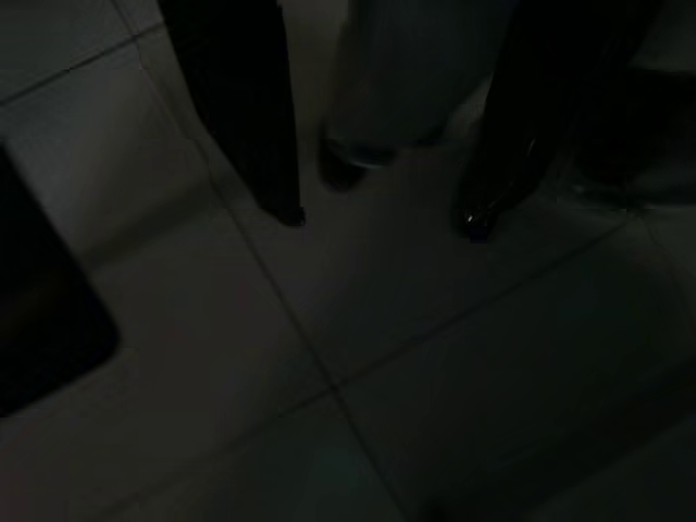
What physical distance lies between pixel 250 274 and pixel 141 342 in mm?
201

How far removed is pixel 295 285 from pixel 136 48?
417mm

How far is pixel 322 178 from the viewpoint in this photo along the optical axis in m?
0.662

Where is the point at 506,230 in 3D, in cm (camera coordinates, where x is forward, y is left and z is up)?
(70.5, -25.9, 6.6)

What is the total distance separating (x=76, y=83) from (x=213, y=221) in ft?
0.907

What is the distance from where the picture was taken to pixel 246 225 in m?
0.661

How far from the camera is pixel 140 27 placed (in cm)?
61.9

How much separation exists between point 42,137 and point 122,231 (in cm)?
17.3

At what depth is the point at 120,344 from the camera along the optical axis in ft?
2.205

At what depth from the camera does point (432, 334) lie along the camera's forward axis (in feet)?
2.322

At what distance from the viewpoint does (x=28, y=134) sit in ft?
2.048

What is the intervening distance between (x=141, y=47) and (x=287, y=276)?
0.397m

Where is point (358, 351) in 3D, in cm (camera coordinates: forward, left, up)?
(69.8, -1.7, -13.1)

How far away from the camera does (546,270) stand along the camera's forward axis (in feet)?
2.387

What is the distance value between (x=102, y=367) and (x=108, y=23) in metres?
0.513

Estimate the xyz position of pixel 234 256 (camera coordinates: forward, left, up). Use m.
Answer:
(0.664, 0.174, 0.022)

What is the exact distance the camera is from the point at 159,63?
62.6cm

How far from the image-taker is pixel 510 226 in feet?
2.316
